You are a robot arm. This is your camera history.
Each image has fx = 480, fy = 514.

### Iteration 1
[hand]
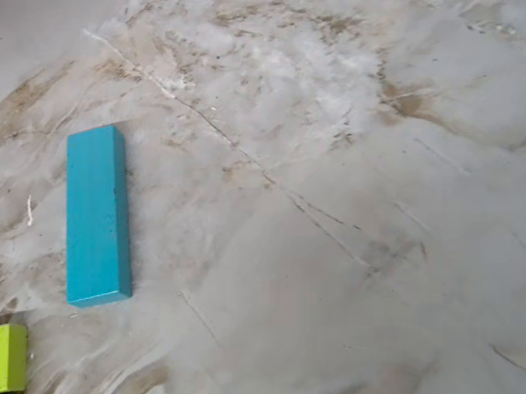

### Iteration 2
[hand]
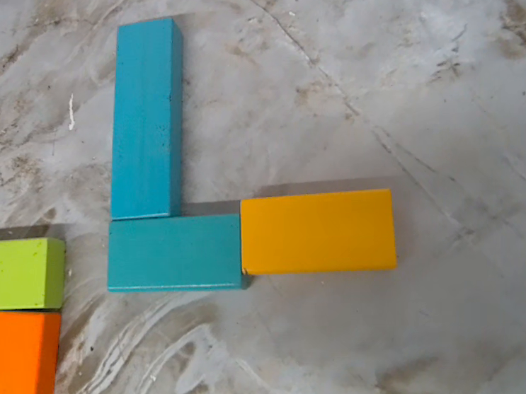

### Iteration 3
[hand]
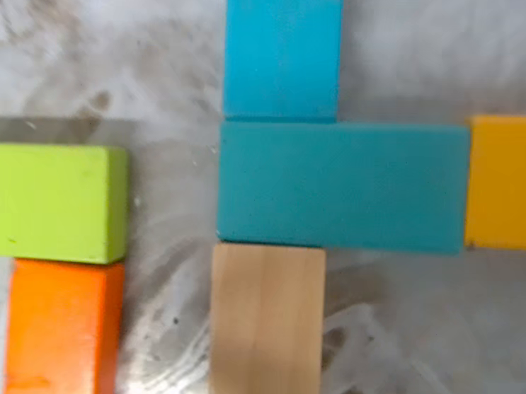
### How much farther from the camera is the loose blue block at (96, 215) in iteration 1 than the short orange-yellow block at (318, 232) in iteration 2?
2.3 inches

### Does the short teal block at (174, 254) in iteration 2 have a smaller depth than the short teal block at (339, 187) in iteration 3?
No

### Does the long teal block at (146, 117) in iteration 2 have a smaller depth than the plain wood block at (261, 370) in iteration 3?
No

